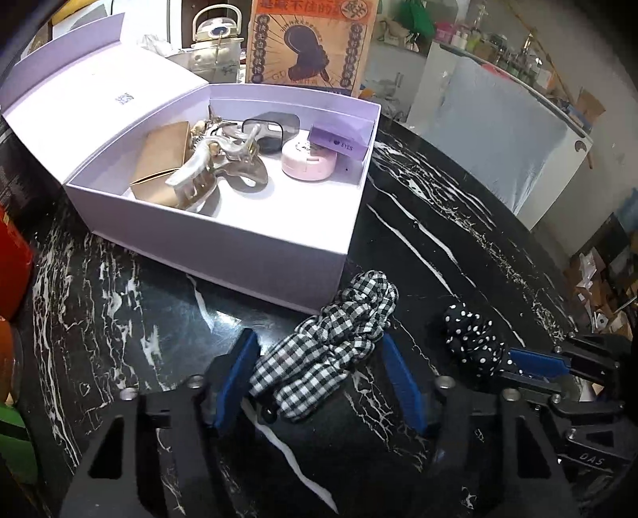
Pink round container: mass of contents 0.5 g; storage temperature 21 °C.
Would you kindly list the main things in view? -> There is an open lilac box holding small accessories, a checked scrunchie, a polka-dot fabric item, a silvery kettle-like pot, an orange printed picture and black gripper jaws on a dark marbled surface.
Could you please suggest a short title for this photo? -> Trinkets on a marbled tabletop
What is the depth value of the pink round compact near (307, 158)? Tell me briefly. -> The pink round compact near (307, 158) appears at a camera distance of 7.3 inches.
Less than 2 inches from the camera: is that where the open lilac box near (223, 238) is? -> nope
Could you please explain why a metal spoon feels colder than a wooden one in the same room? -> Metal conducts heat away from your hand faster than wood does, so it feels colder even at the same temperature.
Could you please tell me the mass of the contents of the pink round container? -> 0.5 g
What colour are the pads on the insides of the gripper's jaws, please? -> Blue
